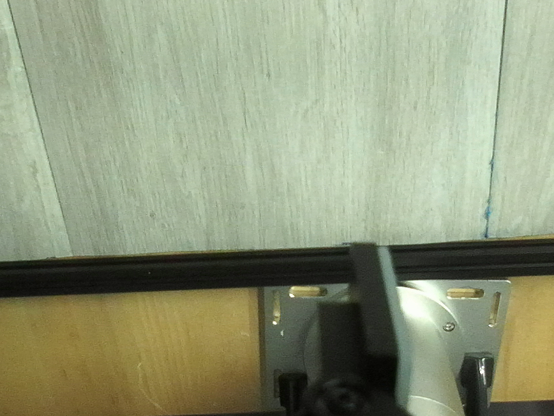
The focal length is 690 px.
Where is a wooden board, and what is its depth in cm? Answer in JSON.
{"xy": [262, 62], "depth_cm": 44.4}
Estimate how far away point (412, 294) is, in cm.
51.3
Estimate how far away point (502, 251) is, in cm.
50.0
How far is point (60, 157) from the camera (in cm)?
47.8
